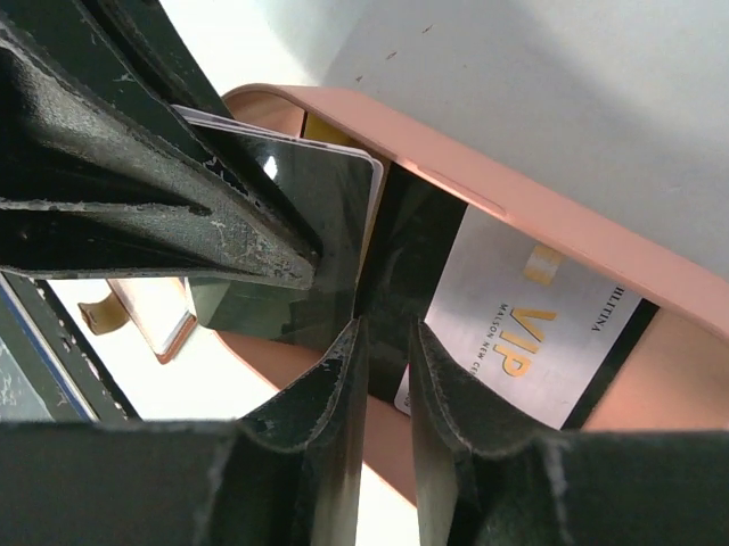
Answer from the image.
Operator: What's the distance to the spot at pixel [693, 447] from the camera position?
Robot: Looks like 3.1 cm.
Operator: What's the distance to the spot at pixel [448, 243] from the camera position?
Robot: Looks like 14.9 cm.
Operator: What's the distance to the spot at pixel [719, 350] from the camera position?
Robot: Looks like 12.4 cm.
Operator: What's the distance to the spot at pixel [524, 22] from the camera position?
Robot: Looks like 13.6 cm.
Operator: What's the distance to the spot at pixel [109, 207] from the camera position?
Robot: Looks like 12.0 cm.
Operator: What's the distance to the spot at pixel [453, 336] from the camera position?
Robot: Looks like 16.0 cm.
